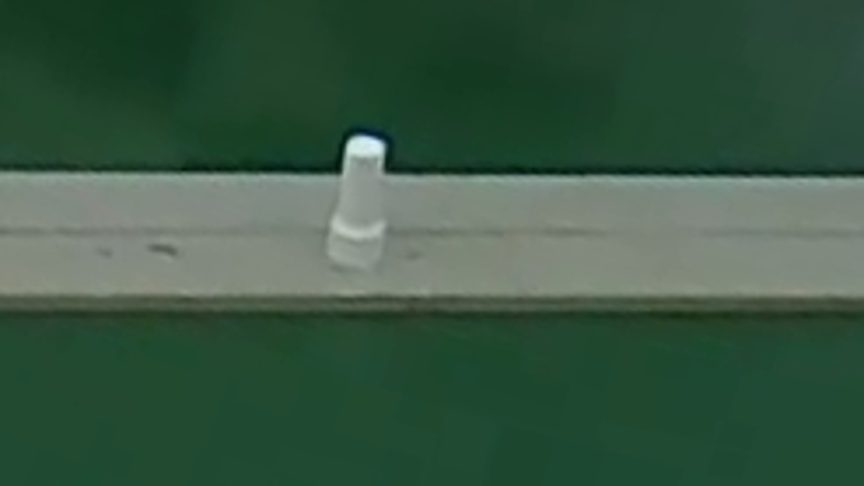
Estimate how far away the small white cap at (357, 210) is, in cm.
75.9
